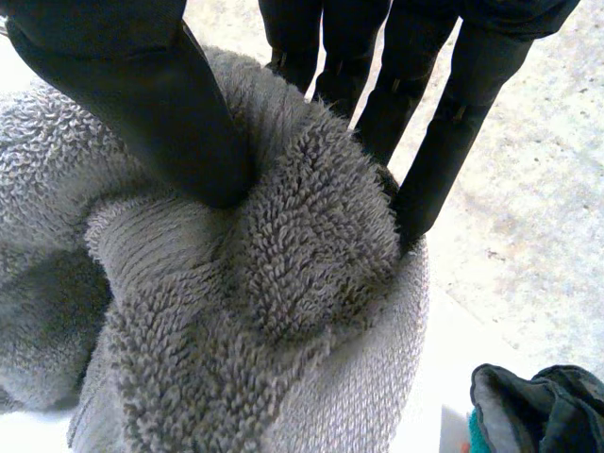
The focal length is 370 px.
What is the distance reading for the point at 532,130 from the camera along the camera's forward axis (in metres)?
0.56

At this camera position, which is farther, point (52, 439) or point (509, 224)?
point (509, 224)

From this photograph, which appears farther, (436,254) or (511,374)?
(436,254)

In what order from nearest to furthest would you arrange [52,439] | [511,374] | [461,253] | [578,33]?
[52,439] → [511,374] → [578,33] → [461,253]

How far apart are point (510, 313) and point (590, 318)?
0.363 ft

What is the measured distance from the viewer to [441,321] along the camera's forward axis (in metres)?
0.57

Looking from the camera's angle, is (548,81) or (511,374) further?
(548,81)

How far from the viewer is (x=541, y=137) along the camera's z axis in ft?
1.83

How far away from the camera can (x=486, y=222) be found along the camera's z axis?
2.024 feet

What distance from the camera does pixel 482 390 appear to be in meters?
0.33

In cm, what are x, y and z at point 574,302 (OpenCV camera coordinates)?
(43.7, 12.6, 58.4)

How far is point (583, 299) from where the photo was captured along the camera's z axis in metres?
0.58

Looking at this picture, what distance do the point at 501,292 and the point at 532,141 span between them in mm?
252

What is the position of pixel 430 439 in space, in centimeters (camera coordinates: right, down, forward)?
(12.6, 20.6, 35.2)

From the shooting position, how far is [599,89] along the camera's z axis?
1.696ft

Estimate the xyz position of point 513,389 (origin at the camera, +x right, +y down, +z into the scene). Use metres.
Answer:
(0.186, 0.143, 0.318)

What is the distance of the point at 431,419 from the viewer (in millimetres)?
375

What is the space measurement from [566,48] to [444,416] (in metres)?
0.52

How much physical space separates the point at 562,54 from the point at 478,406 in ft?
1.65

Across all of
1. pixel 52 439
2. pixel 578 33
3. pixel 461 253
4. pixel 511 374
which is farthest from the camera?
pixel 461 253

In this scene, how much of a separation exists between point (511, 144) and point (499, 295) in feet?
0.83

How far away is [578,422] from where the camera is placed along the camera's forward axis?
0.24 meters

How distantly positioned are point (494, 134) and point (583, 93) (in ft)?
0.40
